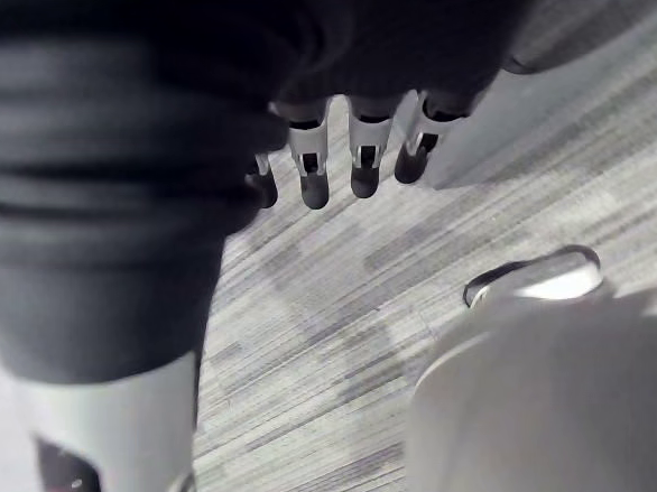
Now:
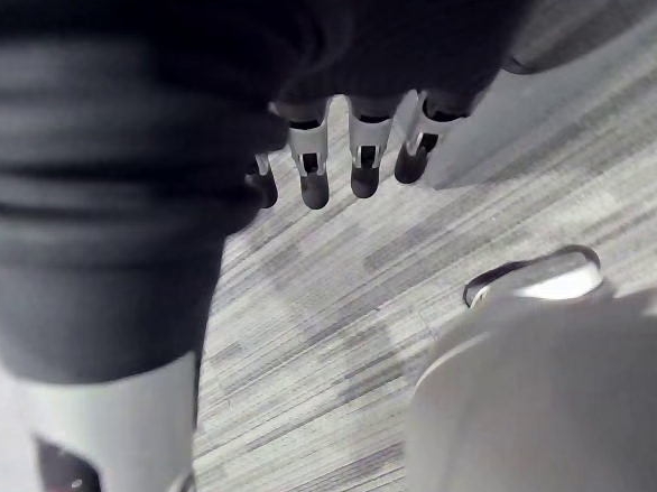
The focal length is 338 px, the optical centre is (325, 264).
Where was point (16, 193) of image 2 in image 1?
on the gripper
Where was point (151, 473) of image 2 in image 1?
on the gripper
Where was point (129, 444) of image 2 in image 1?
on the gripper
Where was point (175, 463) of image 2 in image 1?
on the gripper
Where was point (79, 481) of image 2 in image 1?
on the gripper
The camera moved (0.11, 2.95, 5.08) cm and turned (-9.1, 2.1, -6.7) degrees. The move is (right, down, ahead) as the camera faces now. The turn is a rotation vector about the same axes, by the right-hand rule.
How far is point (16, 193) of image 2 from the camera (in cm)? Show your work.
Same point in image 1: it moves with the camera, so can't triangulate
Estimated depth ≈ 4.9 cm
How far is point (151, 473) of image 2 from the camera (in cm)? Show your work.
Same point in image 1: it moves with the camera, so can't triangulate
Estimated depth ≈ 7.2 cm
